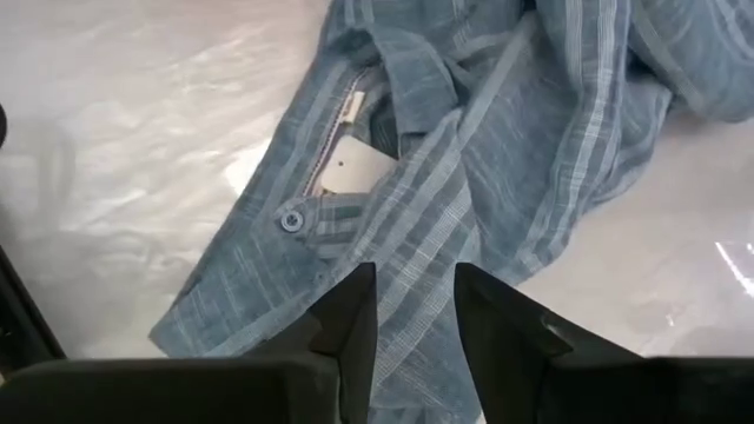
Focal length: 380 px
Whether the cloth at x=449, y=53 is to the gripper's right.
yes
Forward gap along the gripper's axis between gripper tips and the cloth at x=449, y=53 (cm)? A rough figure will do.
20 cm
